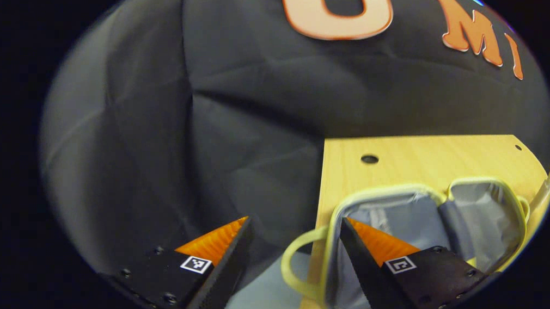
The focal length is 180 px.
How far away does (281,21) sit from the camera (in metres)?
0.327

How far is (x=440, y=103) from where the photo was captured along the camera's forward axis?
31.9 cm

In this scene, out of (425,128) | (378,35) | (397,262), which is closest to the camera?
(397,262)

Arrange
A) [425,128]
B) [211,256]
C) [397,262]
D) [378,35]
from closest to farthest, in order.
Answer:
[397,262]
[211,256]
[378,35]
[425,128]

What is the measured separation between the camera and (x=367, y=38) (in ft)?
1.028

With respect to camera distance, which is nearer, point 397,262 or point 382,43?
point 397,262

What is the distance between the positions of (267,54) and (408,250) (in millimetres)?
522

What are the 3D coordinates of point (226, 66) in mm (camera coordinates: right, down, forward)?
(-154, -293, 445)

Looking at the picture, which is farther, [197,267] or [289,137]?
[289,137]

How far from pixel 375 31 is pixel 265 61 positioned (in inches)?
12.47

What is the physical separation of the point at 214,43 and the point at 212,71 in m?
0.105

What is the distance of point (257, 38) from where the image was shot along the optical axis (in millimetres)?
377

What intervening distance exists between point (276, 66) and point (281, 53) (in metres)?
0.048

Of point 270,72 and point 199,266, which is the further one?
point 270,72

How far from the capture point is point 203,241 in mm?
96

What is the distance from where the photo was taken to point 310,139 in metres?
0.599

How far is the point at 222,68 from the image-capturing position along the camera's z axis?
450 millimetres

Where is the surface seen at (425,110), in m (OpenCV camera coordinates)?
(0.455, -0.155, 0.368)

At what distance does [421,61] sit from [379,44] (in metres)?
0.130

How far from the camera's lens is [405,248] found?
0.226ft

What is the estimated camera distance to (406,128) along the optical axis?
0.456m

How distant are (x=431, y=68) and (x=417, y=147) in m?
0.270

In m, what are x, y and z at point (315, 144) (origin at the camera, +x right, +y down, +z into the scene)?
(0.141, -0.040, 0.601)
